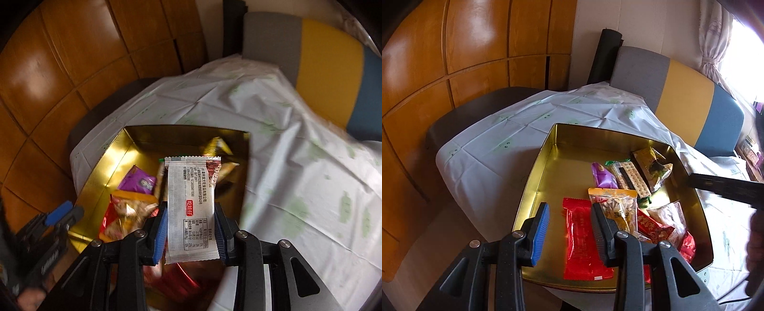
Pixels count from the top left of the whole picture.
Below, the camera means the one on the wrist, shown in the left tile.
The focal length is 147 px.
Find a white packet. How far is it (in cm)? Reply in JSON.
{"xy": [191, 191], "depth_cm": 11.1}
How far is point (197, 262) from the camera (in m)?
0.149
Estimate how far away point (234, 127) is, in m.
0.302
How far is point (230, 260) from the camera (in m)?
0.067
